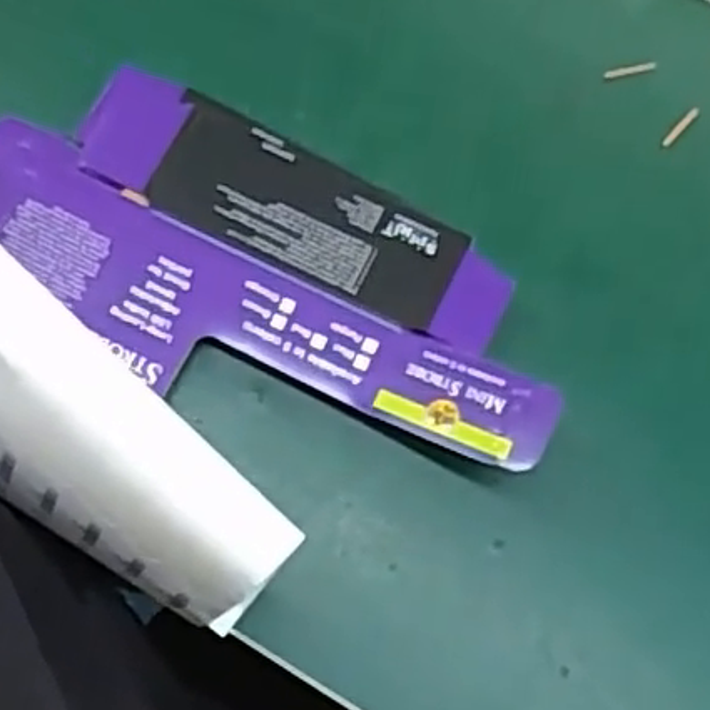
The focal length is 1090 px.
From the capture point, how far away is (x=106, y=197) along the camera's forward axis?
1.246 ft

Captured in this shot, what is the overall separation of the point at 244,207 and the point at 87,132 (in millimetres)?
65

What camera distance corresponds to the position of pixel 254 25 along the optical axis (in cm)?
48.3

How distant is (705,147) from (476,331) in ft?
0.383

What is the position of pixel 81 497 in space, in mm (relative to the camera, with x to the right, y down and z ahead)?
(-75, 39, 293)

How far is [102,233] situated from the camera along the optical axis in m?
0.375

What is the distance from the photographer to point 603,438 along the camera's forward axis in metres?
0.392

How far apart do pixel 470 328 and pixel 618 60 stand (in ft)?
0.421

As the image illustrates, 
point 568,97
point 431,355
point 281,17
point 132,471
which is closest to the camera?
point 132,471

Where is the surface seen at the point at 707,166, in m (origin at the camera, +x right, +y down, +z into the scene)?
(0.128, -0.069, 0.414)

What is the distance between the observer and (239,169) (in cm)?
38.7

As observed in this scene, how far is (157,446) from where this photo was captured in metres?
0.274

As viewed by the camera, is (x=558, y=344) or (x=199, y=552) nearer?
(x=199, y=552)

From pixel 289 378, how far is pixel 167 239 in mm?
65

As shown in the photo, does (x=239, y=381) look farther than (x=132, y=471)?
Yes

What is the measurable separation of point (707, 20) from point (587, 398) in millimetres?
160

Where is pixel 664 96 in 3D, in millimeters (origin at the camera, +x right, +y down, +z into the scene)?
(114, -97, 420)

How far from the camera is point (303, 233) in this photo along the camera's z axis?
38.2cm

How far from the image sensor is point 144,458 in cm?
27.1

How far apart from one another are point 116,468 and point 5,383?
3.9 cm

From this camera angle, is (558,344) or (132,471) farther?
(558,344)

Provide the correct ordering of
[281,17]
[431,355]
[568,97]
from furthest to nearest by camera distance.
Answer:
[281,17] → [568,97] → [431,355]

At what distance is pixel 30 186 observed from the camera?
0.376 metres
